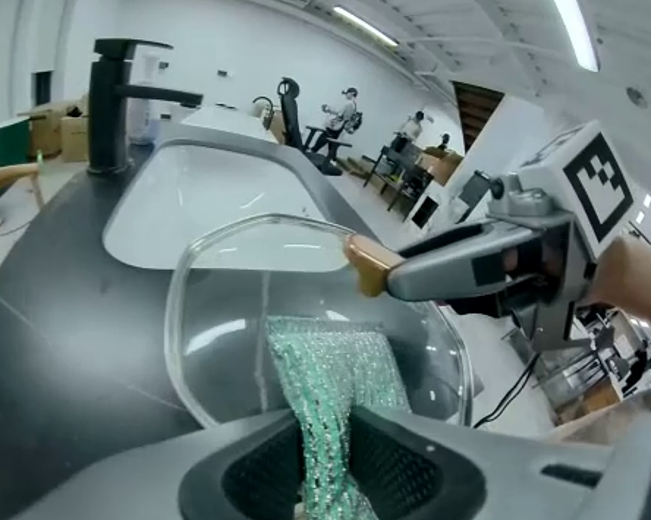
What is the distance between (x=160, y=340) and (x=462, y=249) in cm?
20.3

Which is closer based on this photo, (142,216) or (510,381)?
(142,216)

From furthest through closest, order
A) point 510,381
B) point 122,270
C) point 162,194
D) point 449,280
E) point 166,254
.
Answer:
point 510,381 > point 162,194 > point 166,254 > point 122,270 > point 449,280

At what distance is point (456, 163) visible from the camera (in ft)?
11.079

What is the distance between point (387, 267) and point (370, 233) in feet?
0.830

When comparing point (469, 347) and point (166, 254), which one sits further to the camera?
point (469, 347)

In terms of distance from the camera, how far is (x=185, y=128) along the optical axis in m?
0.530

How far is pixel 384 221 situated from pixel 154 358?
3.235 m

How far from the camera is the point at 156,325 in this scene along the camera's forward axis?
0.419 feet

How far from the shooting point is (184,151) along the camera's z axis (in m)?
0.433

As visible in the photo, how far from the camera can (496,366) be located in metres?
1.563

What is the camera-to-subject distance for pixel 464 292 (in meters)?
0.126

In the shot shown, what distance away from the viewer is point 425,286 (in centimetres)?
13.3

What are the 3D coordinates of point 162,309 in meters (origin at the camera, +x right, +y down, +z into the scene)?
(-0.121, 0.033, 0.139)

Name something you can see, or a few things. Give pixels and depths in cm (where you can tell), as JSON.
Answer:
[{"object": "handle", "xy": [365, 264], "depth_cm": 16.0}, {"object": "lid", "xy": [227, 325]}, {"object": "green scrub sponge", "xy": [335, 413]}, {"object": "black faucet", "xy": [109, 110]}]

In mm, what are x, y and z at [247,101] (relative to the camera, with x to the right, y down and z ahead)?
(-1468, -3093, 3810)

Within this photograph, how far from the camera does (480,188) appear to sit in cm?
302.5

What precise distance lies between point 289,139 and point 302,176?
171.4 cm
